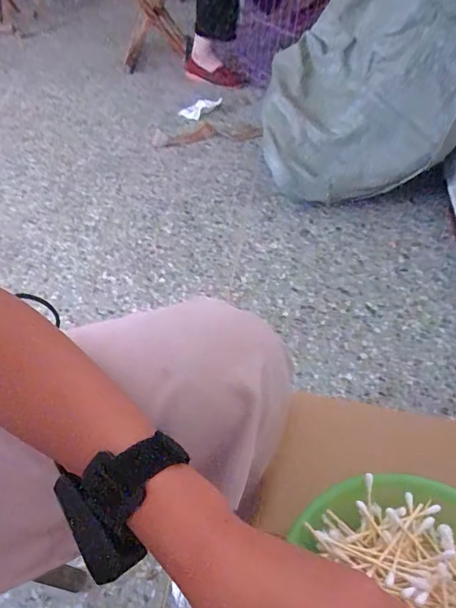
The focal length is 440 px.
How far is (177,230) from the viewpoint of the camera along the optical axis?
4.410ft

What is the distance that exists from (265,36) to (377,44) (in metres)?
0.767

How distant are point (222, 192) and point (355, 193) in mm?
401

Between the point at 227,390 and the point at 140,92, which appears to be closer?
the point at 227,390

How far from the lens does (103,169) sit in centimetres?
157.7

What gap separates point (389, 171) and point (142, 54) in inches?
54.41

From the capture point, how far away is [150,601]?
0.613 m

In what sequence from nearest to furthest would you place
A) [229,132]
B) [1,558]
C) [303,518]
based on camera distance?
1. [303,518]
2. [1,558]
3. [229,132]

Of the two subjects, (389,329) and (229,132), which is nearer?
(389,329)

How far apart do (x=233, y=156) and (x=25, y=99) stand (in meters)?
0.975

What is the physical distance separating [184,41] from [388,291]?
1.624 m

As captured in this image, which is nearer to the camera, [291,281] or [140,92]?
[291,281]

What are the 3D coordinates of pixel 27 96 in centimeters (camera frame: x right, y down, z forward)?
(-83.2, -80.2, 197.4)

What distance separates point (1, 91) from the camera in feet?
6.716

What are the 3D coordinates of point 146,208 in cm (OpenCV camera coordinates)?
(-26.0, -26.8, 144.0)

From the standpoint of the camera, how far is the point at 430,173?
4.339 feet

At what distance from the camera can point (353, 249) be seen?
129.9 cm

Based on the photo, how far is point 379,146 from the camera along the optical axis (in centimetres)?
129.3

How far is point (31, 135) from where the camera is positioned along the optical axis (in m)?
1.776

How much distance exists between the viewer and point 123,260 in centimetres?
125.1

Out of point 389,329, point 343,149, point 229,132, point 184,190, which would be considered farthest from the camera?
point 229,132

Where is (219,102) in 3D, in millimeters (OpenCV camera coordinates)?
(-49, -702, 1845)

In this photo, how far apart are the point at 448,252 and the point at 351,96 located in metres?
0.468
